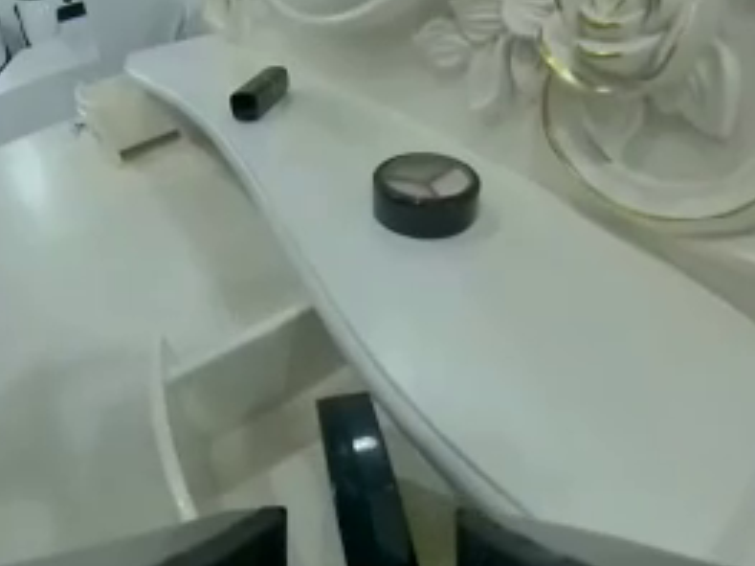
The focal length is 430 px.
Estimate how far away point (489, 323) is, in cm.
15.4
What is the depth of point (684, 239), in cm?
15.8
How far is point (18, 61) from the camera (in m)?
1.123
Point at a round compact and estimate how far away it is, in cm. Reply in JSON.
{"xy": [426, 196], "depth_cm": 18.2}
